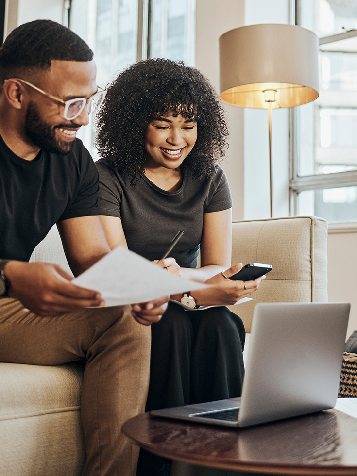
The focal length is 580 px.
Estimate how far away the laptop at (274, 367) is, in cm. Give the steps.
Opposite edges: (155, 410), (326, 409)
Physical size ~ 26.8 cm
Size in the image = sqrt((326 - 155)**2 + (410 - 409)**2) = 171 px
Depth = focal length * physical size / size in the image = 580 * 26.8 / 171 = 90.9 cm
